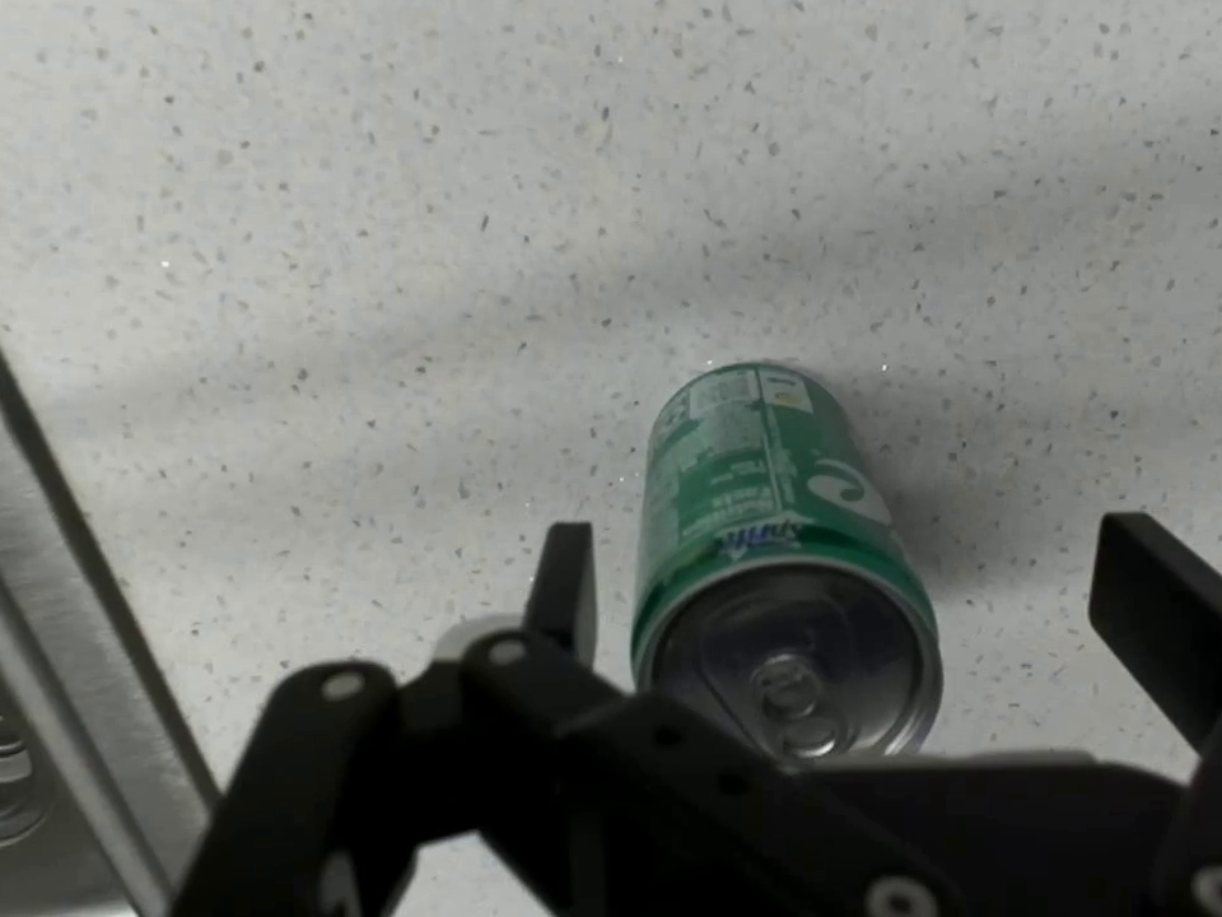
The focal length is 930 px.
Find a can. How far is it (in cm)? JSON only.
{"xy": [782, 622], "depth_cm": 16.0}
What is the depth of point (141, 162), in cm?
22.3
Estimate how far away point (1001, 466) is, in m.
0.27
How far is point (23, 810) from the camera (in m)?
0.49
